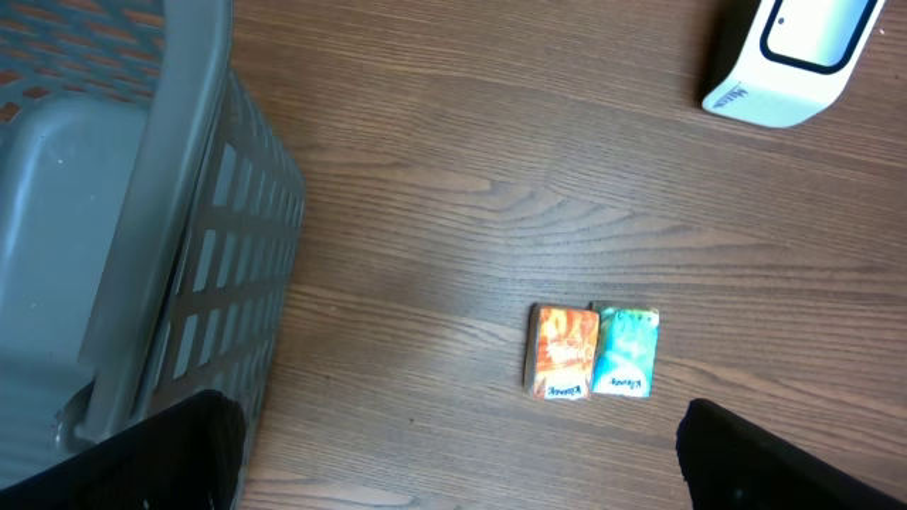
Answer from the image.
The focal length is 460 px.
Input: how much to move the arm left or right and up or down so it lines up with the grey plastic basket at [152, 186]
No need to be exact.
Output: 76 mm left, 37 mm up
Input: Quick one: lateral offset from the jaws to the teal packet? No need to be exact.
Output: 142 mm right
Input: Estimate how much forward motion is left before the fingertips come level with the grey plastic basket. No need to be exact.
Output: 41 mm
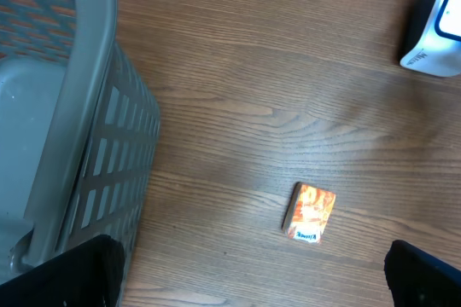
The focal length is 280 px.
Input: how much to move the arm left or right and up or down so it lines up with the grey plastic basket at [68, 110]
No need to be exact.
Output: 76 mm left, 38 mm up
Input: Quick one: lateral offset from the jaws to the orange packet? No need to be exact.
Output: 83 mm right
Input: Estimate how much forward motion is left before the fingertips come level with the orange packet. No need to be exact.
Output: 239 mm
